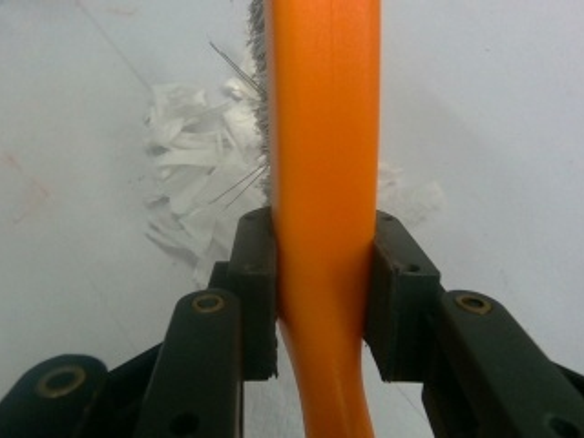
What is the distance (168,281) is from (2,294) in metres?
0.088

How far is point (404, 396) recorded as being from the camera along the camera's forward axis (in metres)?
0.196

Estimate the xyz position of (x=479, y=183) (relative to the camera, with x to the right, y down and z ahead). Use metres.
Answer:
(0.111, -0.021, 0.238)

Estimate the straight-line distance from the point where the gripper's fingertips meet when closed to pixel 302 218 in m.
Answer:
0.029

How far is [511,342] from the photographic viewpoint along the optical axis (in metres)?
0.062

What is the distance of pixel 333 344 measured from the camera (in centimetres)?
9.0

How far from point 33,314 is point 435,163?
0.781 ft

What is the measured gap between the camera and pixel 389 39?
271 mm

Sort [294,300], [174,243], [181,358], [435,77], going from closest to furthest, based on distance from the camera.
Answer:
[181,358] → [294,300] → [174,243] → [435,77]

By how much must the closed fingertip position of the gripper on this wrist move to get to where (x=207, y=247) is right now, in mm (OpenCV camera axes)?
(-52, 9, 102)

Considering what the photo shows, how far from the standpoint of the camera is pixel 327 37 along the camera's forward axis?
77 mm

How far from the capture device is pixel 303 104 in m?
0.080

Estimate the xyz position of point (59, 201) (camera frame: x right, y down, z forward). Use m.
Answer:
(-0.133, -0.010, 0.222)

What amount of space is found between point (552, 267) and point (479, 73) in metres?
0.131

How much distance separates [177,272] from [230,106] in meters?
0.108

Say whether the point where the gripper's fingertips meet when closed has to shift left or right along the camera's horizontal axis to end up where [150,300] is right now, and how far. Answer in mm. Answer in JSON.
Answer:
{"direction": "left", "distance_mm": 79}

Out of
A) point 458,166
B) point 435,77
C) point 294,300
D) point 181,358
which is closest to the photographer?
point 181,358

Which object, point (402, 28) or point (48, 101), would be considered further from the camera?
point (402, 28)

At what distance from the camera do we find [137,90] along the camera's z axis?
0.250m

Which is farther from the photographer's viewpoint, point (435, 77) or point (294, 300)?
point (435, 77)

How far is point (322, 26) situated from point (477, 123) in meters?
0.208

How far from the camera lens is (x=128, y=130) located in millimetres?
239

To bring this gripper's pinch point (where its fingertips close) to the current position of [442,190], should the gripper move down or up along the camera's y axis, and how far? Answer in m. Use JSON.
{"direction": "up", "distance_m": 0.023}

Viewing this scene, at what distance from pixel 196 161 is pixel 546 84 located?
0.233m

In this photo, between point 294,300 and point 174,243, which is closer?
point 294,300

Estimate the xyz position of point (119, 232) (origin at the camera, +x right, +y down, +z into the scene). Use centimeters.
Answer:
(-9.5, 0.8, 21.6)

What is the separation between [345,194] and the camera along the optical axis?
3.31 inches
